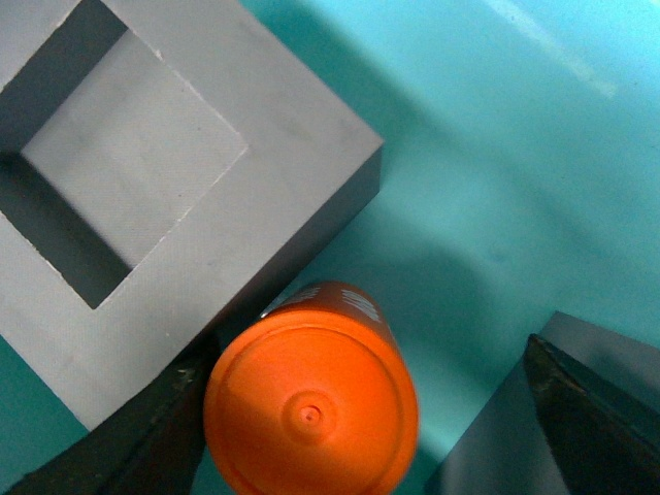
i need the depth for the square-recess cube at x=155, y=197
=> ~9.9 centimetres
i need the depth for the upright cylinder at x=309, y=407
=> ~8.4 centimetres
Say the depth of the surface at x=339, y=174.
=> ~8.3 centimetres
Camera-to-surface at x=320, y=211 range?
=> ~8.7 centimetres
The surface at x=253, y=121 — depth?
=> ~8.5 centimetres
